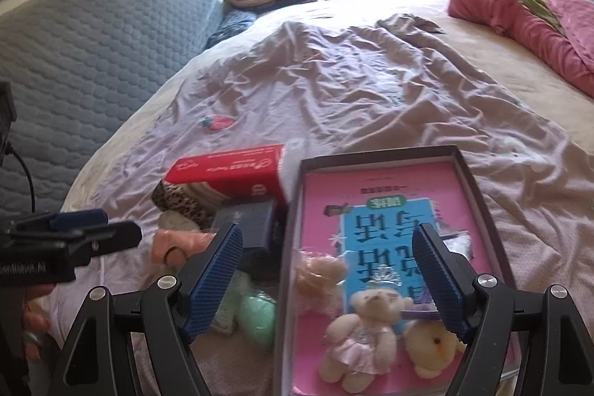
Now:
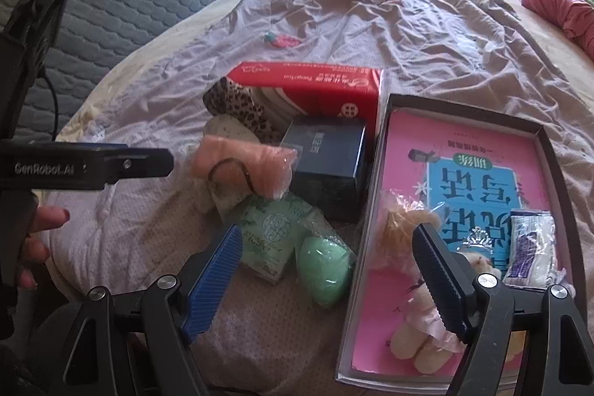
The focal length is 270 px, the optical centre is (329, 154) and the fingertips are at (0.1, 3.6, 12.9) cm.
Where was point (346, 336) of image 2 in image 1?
[280, 368]
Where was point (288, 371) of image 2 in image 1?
out of view
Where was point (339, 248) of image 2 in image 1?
[261, 302]
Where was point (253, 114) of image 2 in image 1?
[188, 207]
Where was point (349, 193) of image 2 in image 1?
[266, 258]
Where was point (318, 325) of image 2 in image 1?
[266, 362]
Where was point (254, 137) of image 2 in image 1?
[194, 224]
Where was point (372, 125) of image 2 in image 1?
[280, 197]
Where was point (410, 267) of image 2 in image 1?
[324, 308]
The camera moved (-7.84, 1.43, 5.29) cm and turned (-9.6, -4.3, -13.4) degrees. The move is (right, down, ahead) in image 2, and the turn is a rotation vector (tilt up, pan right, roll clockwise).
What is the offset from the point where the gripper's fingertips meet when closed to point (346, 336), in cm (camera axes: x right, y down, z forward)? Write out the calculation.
In image 1: (280, 368)
Lens distortion: too large to triangulate
Estimated depth ≈ 15.5 cm
Right of the camera ≈ 1.2 cm
Down from the camera ≈ 12.6 cm
From the fingertips = (right, down, depth) - fingertips = (1.2, 12.6, 15.5) - (0.1, 3.6, 12.9) = (1.1, 9.0, 2.6) cm
If I closed now, would that point be between the fingertips? no
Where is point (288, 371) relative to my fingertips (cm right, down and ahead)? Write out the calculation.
In image 1: out of view, so can't triangulate
Estimated depth ≈ 16.0 cm
Right of the camera ≈ -3.3 cm
Down from the camera ≈ 17.2 cm
From the fingertips = (right, down, depth) - fingertips = (-3.3, 17.2, 16.0) - (0.1, 3.6, 12.9) = (-3.4, 13.6, 3.1) cm
If I closed now, would that point be between the fingertips? no
